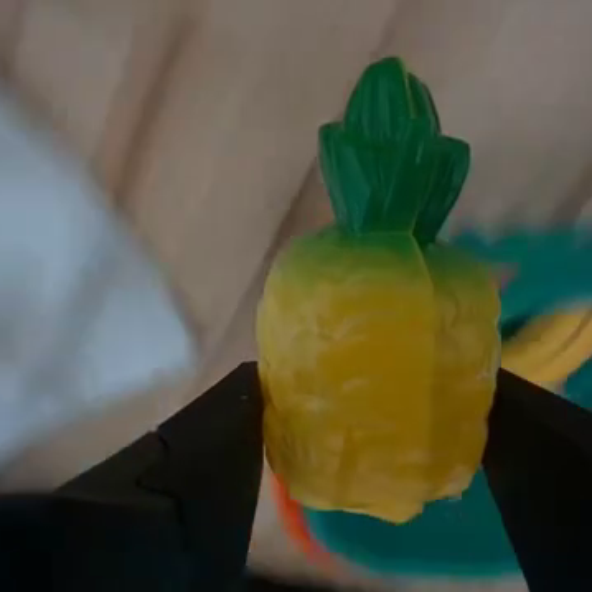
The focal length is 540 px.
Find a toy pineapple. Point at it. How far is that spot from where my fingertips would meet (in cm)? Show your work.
Where the fingertips would meet: at (369, 394), depth: about 11.0 cm
Toy pineapple: at (380, 304), depth: about 8.1 cm
Ahead = object depth - fingertip depth = 8.1 - 11.0 = -2.9 cm
Right of the fingertips: about -0.1 cm
Down from the fingertips: about -1.9 cm
Straight-line distance = sqrt(ahead^2 + right^2 + down^2) = sqrt((-2.9)^2 + (-0.1)^2 + (-1.9)^2) = 3.5 cm
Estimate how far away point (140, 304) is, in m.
0.285
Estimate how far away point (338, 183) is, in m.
0.093
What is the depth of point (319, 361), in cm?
8.3
